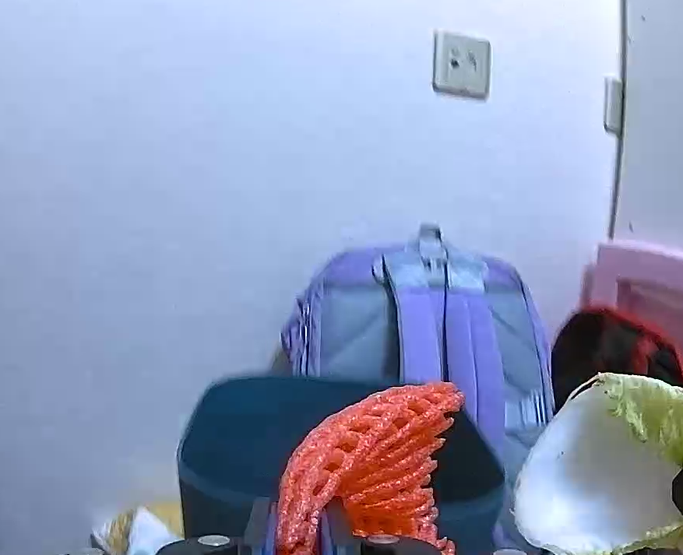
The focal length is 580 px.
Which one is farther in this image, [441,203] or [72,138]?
[441,203]

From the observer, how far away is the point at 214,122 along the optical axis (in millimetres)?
715

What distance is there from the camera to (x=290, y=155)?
2.449ft

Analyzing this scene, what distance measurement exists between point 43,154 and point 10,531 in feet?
1.860

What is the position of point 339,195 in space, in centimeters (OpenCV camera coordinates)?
(-0.2, -10.8, 77.1)

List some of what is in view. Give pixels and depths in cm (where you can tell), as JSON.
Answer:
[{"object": "dark teal bin", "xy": [227, 461], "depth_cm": 50.5}, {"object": "orange foam fruit net", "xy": [367, 461]}]

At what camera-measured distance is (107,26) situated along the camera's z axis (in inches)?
25.92

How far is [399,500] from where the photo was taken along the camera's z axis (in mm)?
166

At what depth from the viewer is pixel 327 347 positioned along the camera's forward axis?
67.7 cm

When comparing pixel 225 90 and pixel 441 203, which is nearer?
pixel 225 90

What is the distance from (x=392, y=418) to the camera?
0.169 m

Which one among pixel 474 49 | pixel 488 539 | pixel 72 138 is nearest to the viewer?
pixel 488 539

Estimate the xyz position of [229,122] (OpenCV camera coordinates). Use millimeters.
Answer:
(-139, -200, 721)

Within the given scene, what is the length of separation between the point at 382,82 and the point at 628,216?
0.424 meters

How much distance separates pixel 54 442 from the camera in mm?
732

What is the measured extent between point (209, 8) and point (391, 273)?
0.411 meters

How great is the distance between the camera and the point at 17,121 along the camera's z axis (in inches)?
25.58

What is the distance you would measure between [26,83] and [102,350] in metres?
0.373
